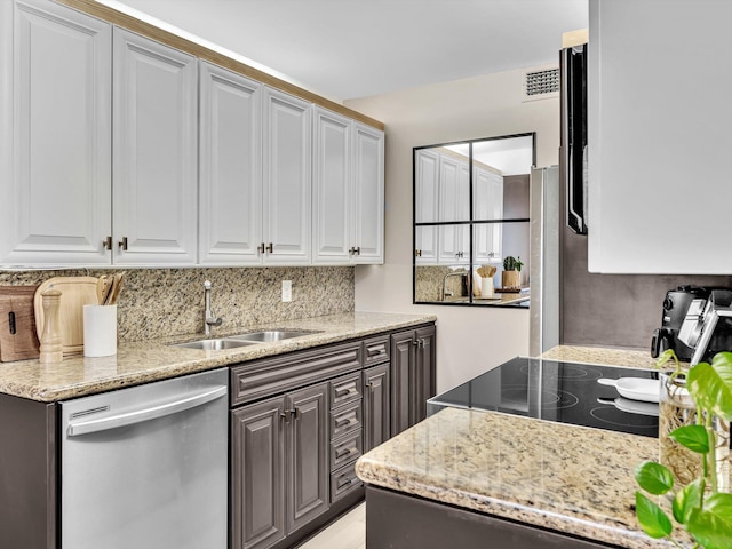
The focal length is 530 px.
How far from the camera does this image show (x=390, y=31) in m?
2.74

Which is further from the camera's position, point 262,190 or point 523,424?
point 262,190

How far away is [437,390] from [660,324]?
1.80 m

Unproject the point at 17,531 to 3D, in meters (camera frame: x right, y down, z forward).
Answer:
(-1.08, 0.79, 1.65)

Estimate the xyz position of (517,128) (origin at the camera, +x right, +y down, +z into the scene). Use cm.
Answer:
(98, -94, 346)

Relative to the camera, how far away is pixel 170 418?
1.90m

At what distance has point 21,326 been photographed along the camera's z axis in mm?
1941

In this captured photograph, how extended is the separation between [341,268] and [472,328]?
1.06m

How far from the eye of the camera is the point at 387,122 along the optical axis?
3.96 meters

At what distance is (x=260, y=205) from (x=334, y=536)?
1696mm

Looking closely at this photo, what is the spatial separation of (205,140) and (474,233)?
1.93 meters

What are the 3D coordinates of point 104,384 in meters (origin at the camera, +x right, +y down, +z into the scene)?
(-0.82, 0.35, 1.67)

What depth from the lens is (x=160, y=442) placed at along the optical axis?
1.87 metres

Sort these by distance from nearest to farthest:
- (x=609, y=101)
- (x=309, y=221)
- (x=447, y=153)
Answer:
1. (x=609, y=101)
2. (x=309, y=221)
3. (x=447, y=153)

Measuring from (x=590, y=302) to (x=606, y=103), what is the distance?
2.09 meters

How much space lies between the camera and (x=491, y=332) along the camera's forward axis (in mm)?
3568

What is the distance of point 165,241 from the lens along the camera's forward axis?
227 cm

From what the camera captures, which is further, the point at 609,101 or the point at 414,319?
the point at 414,319

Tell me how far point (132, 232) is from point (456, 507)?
68.2 inches

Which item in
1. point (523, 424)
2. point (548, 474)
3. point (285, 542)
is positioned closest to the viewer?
point (548, 474)

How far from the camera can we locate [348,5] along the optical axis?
244cm

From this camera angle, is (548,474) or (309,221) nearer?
(548,474)

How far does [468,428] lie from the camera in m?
1.16
